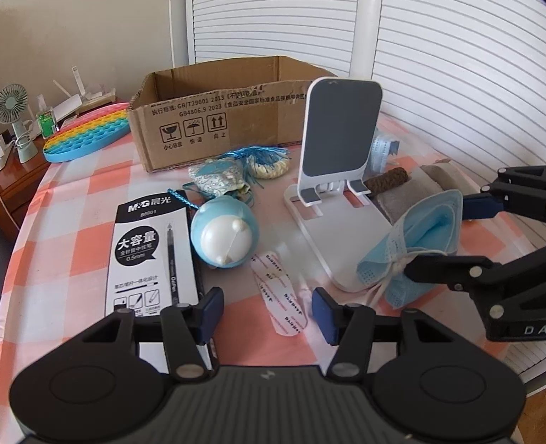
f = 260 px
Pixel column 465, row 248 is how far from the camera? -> Roughly 196 millimeters.
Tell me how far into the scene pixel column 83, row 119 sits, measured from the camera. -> Roughly 390 millimeters.
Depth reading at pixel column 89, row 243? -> Roughly 197 millimeters.
